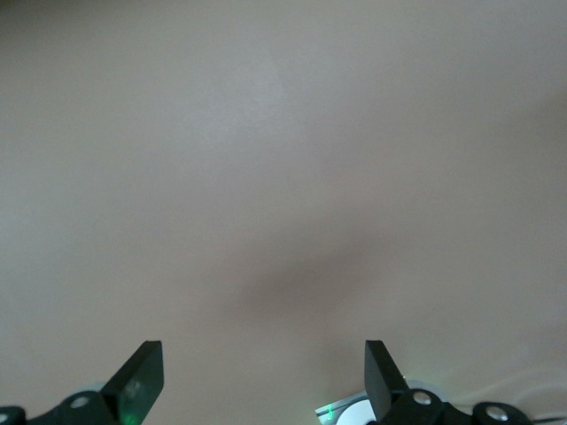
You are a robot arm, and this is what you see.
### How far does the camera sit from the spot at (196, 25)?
Around 52.9 centimeters.

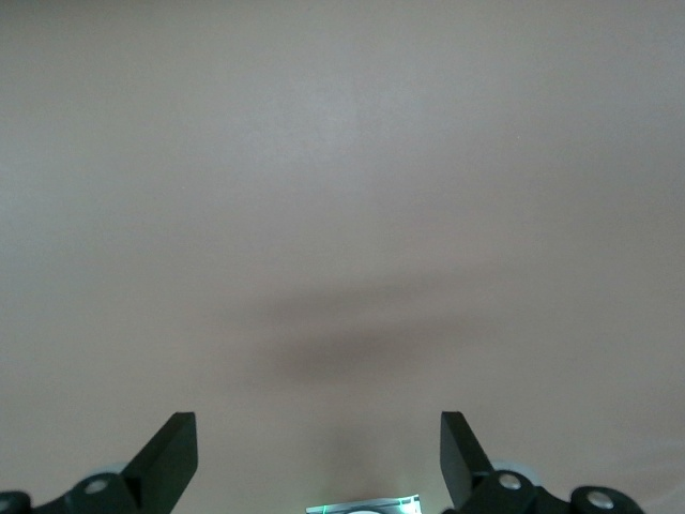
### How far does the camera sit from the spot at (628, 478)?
Around 67.1 centimeters.

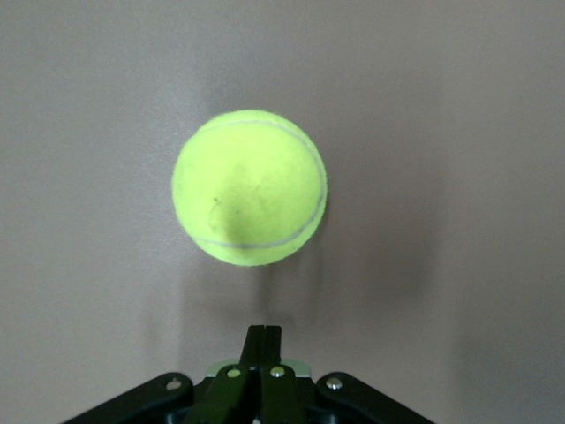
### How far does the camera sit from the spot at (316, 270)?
Around 17.7 centimeters.

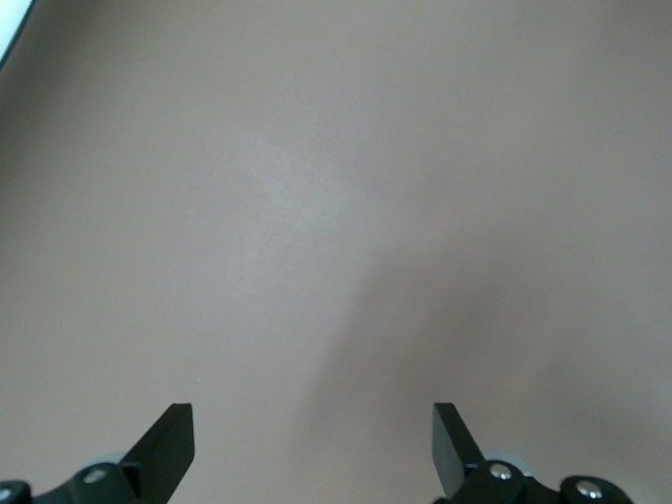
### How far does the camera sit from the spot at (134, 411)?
Around 43.3 centimeters.

